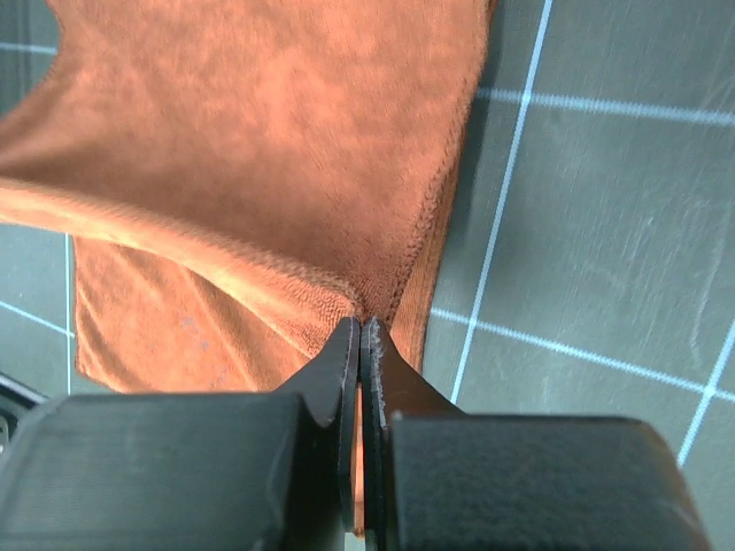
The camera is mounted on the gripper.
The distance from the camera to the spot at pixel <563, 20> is 189 mm.
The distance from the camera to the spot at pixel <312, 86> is 231 mm.
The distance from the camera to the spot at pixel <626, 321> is 199 mm.
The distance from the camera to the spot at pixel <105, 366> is 355 mm.
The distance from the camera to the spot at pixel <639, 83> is 182 mm.
